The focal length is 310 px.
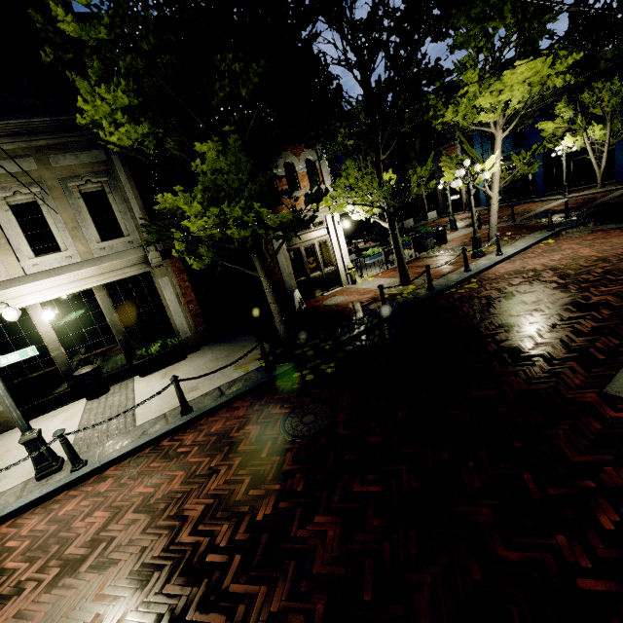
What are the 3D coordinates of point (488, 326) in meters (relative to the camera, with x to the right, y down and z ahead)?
(3.97, 0.34, 6.99)

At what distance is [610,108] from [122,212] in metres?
27.4

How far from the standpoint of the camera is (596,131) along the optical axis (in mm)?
19203

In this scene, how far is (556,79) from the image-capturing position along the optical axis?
32.4 feet

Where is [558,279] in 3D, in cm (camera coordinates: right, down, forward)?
(670, -86, 845)

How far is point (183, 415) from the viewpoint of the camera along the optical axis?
257 inches

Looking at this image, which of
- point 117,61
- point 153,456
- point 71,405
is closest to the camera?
point 153,456

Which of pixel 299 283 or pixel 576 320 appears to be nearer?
pixel 576 320

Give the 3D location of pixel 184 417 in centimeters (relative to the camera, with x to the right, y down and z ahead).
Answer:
(-264, 219, 646)

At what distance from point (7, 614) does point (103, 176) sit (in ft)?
30.6

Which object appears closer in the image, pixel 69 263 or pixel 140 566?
pixel 140 566

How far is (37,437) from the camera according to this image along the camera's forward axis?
18.5 ft

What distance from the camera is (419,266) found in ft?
45.5

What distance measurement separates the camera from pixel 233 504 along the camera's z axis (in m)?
4.16

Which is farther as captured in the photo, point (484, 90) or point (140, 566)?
point (484, 90)

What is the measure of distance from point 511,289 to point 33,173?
13.1 meters

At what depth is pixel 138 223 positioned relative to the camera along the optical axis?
30.7 feet

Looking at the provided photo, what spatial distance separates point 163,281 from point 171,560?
798 cm

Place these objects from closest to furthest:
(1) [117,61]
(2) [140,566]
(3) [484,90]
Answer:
(2) [140,566] < (1) [117,61] < (3) [484,90]

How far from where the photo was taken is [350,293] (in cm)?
1253

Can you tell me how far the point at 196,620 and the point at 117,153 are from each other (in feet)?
34.5

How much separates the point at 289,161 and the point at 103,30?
7809 mm

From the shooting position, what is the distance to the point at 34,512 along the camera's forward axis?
16.8ft
